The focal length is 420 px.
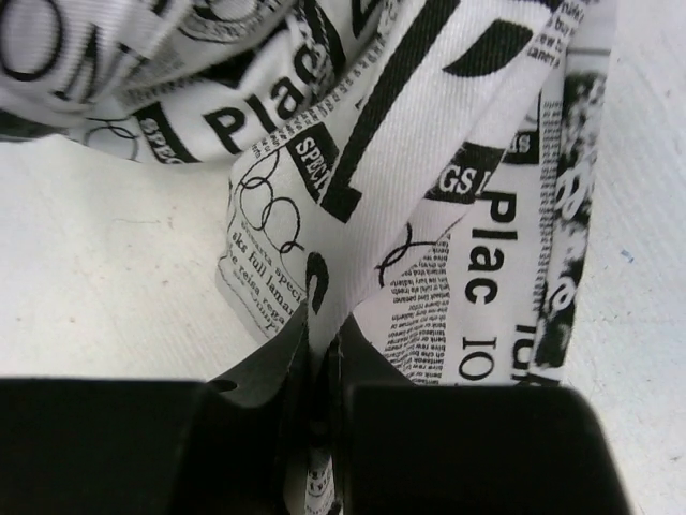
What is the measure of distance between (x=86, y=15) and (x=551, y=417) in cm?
12.8

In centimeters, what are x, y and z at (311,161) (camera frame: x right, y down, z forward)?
(-1.1, -3.6, 14.6)

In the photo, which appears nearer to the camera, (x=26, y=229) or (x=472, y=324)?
(x=472, y=324)

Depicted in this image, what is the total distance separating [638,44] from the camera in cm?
18.4

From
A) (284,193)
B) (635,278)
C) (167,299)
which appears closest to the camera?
(284,193)

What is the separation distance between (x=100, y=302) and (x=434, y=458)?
0.257m

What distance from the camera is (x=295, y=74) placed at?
6.03 inches

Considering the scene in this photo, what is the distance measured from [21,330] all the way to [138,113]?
181 mm

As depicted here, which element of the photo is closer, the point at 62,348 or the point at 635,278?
the point at 635,278

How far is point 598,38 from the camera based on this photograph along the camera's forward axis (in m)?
0.177

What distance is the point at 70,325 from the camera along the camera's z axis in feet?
0.809

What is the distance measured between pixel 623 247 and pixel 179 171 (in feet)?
0.735

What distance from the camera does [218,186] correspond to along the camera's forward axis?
0.733 ft

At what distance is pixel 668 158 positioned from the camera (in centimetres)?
18.5

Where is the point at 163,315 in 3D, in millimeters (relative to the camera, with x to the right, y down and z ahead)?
(-101, 29, 235)

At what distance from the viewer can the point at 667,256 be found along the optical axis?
188 mm

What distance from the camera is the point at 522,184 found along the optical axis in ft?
0.589

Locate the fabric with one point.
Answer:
[429,215]
